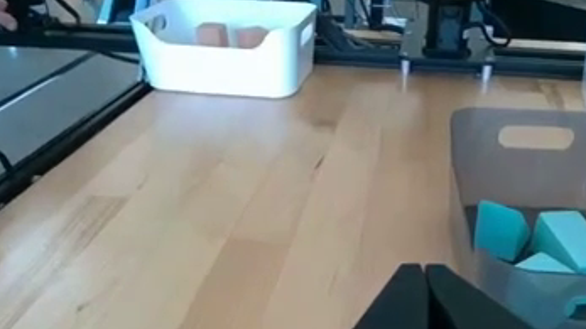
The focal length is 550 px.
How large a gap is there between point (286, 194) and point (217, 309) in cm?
14.3

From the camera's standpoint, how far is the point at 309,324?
1.061 ft

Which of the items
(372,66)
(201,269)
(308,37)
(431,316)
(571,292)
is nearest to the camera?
(431,316)

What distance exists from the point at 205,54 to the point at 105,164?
19.3 cm

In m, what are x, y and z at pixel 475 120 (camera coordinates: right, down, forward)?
(0.138, -0.033, 0.400)

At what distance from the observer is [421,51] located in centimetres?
74.9

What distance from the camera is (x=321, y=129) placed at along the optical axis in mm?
580

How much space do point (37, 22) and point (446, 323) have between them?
3.032ft

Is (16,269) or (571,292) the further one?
(16,269)

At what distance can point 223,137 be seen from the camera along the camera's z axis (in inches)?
22.37

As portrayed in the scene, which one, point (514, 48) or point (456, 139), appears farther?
point (514, 48)

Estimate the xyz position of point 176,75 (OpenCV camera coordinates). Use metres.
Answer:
(-0.134, -0.105, 0.681)

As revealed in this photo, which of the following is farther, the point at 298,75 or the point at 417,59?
the point at 417,59

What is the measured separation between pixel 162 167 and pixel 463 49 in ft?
1.432

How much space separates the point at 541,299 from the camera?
0.233 m

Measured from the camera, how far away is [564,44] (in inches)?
30.89

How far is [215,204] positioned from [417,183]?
0.172 meters

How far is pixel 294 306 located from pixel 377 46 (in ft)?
1.669

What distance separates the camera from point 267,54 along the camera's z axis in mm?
639

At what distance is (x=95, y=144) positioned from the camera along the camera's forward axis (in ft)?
1.866

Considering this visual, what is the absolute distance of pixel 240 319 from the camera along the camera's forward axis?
1.090 feet

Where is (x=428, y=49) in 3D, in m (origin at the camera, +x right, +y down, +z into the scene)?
(0.186, -0.157, 0.738)

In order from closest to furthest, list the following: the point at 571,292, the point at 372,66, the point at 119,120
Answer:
the point at 571,292 → the point at 119,120 → the point at 372,66
